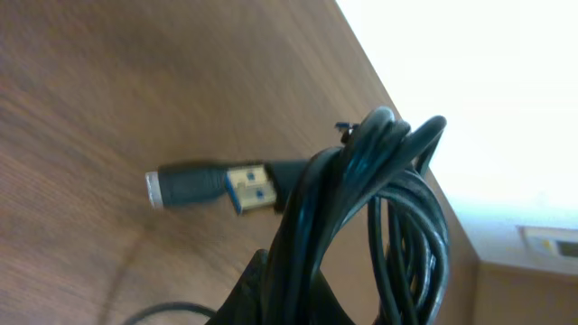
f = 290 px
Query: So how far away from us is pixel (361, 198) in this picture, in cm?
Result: It's 8.4 cm away.
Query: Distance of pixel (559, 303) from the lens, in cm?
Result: The camera is 77.6 cm from pixel (559, 303).
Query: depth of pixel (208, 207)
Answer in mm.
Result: It's 284 mm away.
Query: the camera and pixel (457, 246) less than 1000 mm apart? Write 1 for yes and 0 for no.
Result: 1
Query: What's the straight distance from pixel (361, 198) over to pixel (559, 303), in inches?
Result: Somewhere around 41.3 in.
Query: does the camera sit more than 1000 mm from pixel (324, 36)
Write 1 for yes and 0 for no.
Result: 0
